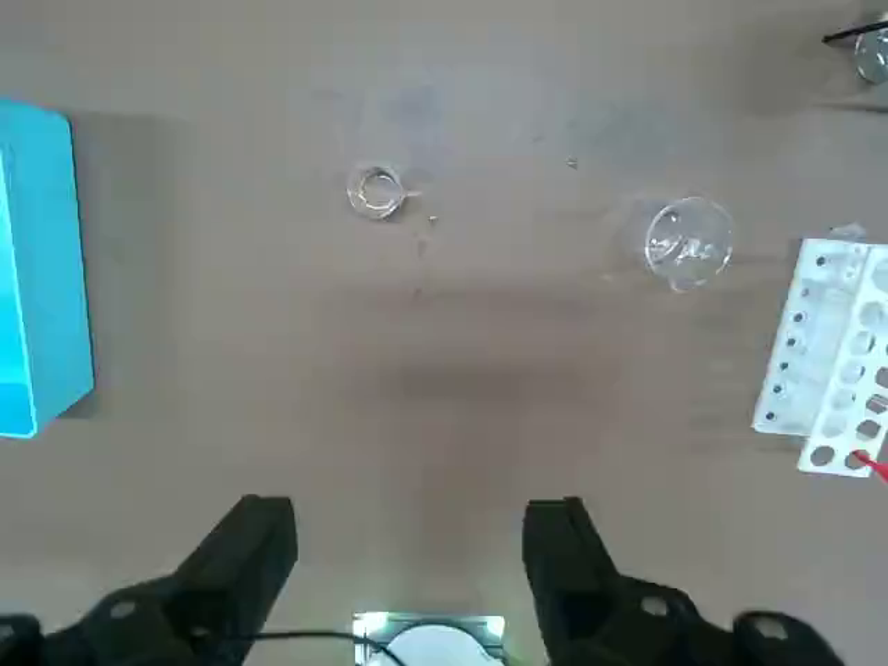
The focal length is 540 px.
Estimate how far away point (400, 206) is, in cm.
55.8
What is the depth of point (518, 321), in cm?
58.9
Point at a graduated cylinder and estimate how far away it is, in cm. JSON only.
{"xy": [687, 242], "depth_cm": 55.8}
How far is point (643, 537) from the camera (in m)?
0.662
